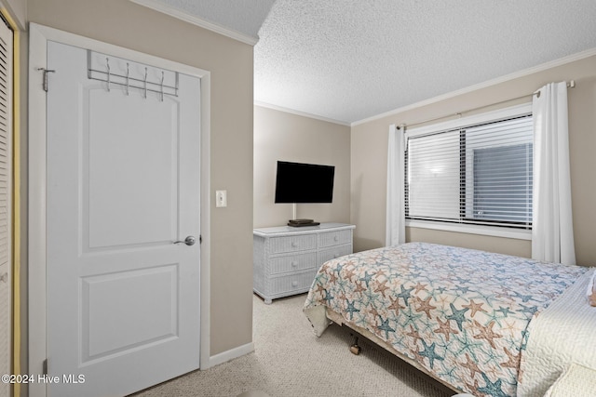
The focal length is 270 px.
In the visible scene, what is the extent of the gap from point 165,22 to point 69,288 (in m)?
1.72

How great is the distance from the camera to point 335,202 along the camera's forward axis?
4.43m

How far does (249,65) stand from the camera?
213 centimetres

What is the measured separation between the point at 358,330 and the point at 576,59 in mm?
3052

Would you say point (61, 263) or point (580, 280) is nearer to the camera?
point (61, 263)

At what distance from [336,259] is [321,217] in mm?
1809

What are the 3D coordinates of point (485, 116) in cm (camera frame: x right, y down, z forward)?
(209, -91, 302)

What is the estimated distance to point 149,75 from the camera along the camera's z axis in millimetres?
1730

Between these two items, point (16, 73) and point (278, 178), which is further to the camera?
point (278, 178)

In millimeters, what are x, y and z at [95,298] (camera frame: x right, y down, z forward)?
(-1179, 585, 1575)

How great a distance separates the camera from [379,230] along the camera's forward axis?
13.6 feet

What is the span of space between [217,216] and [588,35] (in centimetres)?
319

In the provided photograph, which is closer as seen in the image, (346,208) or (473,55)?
(473,55)

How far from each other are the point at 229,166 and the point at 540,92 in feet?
9.75

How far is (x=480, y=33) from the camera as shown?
2076 millimetres

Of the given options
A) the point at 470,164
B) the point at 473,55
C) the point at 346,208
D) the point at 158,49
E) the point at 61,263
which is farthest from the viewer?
the point at 346,208

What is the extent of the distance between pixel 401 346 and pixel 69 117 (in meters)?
2.39

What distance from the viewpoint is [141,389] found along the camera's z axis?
171 cm

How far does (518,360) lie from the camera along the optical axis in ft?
4.13

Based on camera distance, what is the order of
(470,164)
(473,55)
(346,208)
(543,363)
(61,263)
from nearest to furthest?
(543,363) < (61,263) < (473,55) < (470,164) < (346,208)

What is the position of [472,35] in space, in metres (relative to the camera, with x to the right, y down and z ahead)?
(1.35, -1.26, 2.10)

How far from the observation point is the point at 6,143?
125 cm

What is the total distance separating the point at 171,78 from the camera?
1.80m
